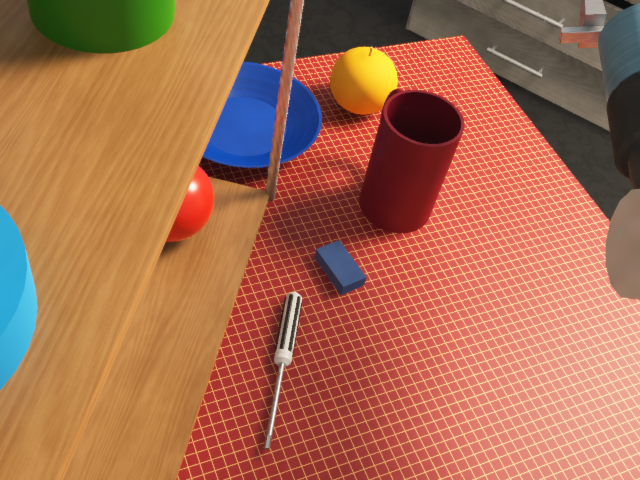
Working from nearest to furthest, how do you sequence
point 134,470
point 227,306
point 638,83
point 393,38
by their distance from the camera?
point 638,83, point 134,470, point 227,306, point 393,38

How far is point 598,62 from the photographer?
67.85 inches

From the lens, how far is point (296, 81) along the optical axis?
785mm

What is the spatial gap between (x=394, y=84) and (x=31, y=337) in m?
0.572

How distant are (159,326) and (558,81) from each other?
1504 mm

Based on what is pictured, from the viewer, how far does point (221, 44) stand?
0.377m

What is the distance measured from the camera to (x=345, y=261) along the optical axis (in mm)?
659

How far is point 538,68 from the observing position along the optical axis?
185.5 cm

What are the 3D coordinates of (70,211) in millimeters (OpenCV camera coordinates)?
(-98, -11, 298)

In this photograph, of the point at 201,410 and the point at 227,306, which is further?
the point at 227,306

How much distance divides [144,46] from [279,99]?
0.252m

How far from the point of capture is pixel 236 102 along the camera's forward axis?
78.0cm

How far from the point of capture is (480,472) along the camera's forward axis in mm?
569

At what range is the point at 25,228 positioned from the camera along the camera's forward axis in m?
0.290

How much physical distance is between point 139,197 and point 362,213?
0.422 meters

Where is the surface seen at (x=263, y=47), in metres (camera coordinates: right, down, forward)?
(-0.139, -0.475, 1.876)

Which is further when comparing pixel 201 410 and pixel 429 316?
pixel 429 316
